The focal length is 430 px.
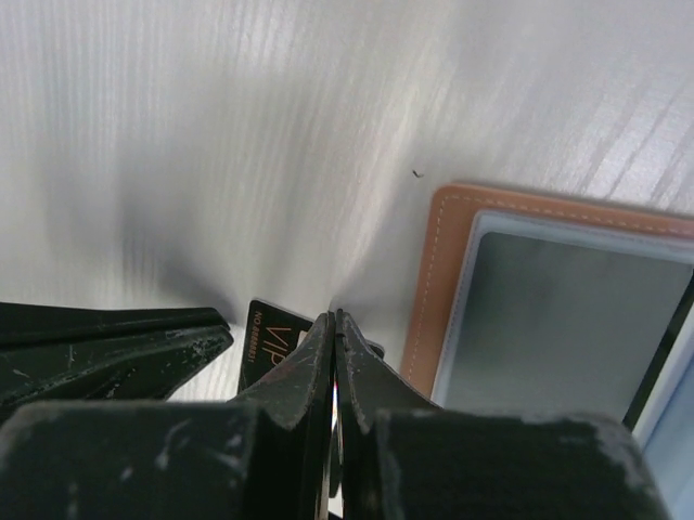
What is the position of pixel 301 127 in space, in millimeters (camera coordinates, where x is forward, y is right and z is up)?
(129, -14, 42)

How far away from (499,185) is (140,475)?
0.364 feet

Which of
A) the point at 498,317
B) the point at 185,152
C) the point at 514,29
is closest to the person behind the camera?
the point at 514,29

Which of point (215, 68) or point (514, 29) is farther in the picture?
point (215, 68)

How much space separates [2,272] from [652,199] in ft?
0.859

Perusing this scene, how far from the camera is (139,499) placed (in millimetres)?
29

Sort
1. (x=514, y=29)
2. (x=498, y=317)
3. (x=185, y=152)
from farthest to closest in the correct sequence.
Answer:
(x=185, y=152)
(x=498, y=317)
(x=514, y=29)

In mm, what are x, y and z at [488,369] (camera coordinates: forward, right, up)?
(131, 44, -33)

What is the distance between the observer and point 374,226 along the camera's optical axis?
133 millimetres

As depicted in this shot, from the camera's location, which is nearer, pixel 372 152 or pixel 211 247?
pixel 372 152

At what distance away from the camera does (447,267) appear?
0.127 metres

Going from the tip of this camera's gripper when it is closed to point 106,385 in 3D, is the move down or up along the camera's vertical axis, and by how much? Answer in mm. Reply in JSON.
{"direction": "down", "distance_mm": 18}

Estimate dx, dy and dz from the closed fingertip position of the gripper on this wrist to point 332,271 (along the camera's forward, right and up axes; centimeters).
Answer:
(-0.5, -0.1, 1.8)

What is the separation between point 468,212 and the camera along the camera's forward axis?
0.119 m

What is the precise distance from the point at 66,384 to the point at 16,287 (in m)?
0.118

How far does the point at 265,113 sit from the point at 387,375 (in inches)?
3.47

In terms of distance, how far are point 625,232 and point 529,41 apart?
54mm

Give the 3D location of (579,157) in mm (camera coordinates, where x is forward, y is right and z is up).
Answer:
(109, 60, 27)

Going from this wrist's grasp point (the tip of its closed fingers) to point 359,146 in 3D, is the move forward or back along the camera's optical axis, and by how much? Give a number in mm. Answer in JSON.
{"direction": "back", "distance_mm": 23}

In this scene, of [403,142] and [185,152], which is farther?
[185,152]

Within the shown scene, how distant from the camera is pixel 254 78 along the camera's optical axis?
12.8 centimetres

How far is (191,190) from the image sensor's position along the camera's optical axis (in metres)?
0.150

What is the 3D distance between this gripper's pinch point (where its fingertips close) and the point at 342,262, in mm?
22

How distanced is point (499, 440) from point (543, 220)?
0.310 ft

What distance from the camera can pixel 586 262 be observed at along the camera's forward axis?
11.1cm

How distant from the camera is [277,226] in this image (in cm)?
14.5

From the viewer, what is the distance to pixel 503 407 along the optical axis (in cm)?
13.4
